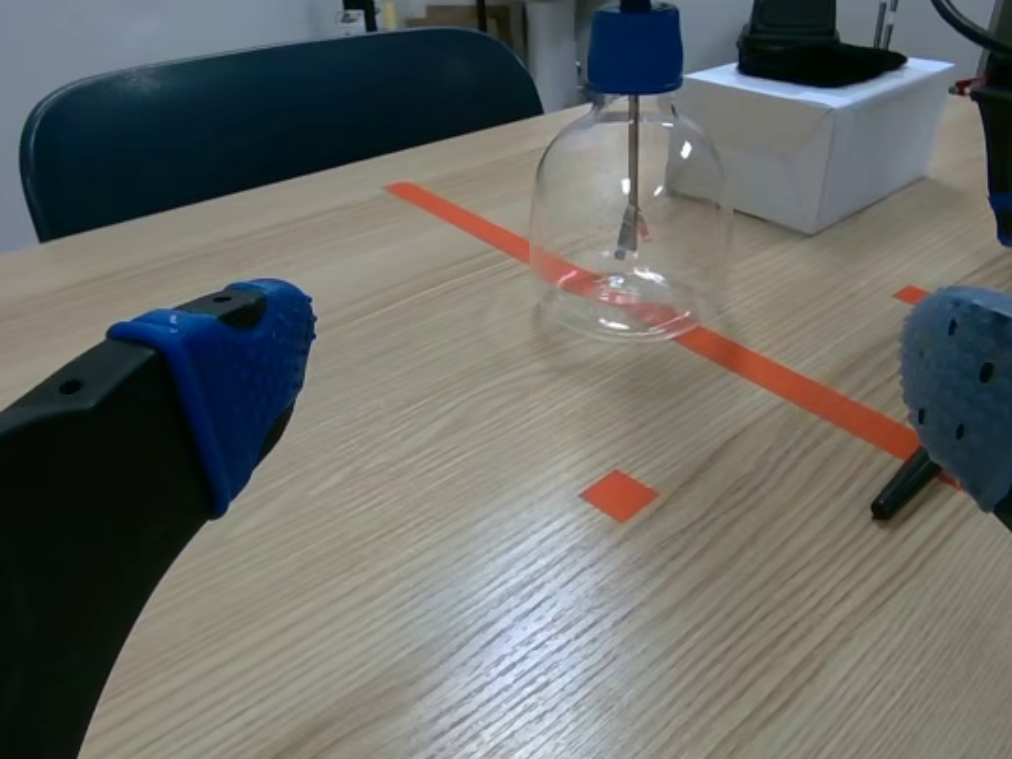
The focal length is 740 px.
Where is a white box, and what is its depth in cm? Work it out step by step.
Pixel: (814, 156)
Edge pixels: (815, 88), (818, 230)
Apparent size = √((818 - 815)² + (230 - 88)²) = 142 px
True size ≈ 8.1 cm
Depth = focal length × true size / apparent size = 740 × 8.1 / 142 = 42.2 cm
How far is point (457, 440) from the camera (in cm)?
28.0
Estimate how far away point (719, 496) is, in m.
0.252
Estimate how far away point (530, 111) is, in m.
0.691
